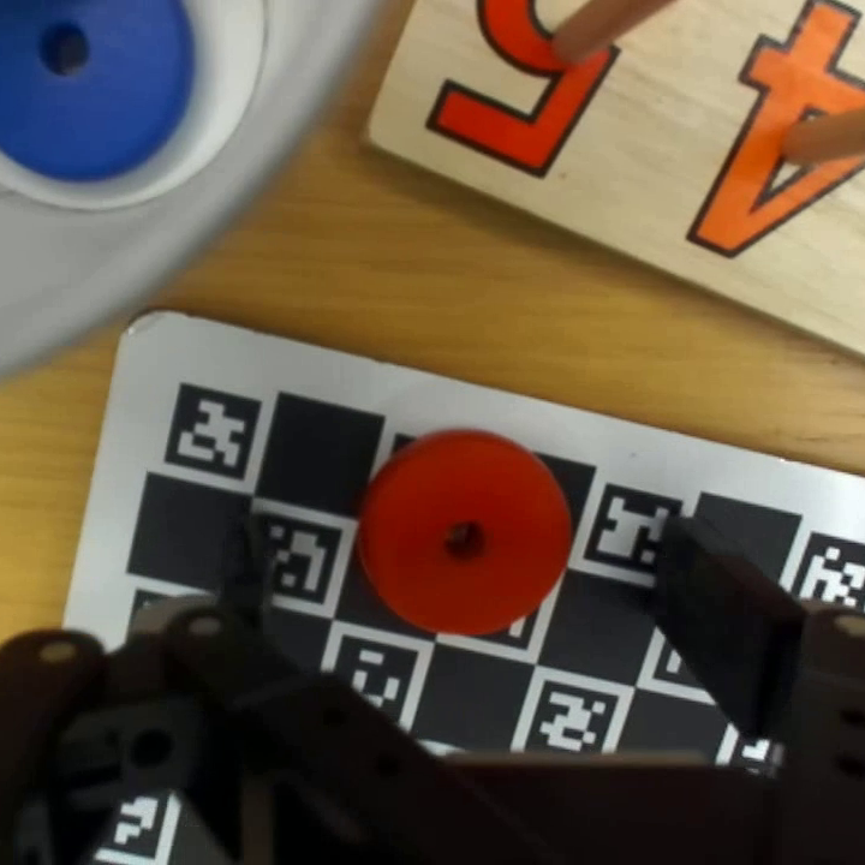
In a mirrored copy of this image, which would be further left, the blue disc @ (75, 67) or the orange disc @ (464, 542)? the orange disc
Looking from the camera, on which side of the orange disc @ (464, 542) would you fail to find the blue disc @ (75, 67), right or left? right
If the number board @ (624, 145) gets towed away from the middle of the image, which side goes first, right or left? right
